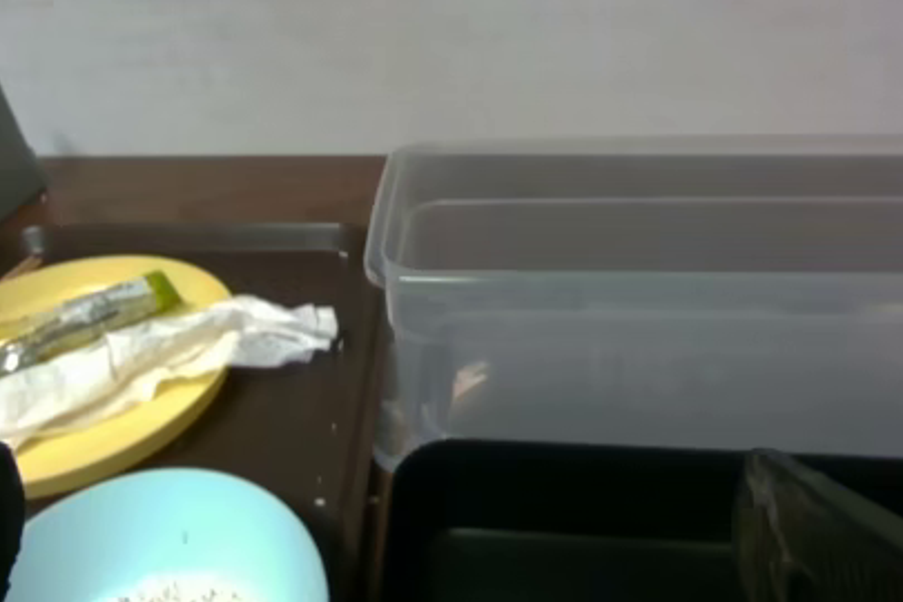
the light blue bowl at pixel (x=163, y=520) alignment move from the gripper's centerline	left: 8 cm, then down: 13 cm
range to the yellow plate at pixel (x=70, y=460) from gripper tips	28 cm
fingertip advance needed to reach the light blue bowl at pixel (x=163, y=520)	13 cm
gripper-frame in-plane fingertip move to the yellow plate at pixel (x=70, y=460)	left: 14 cm, then down: 16 cm
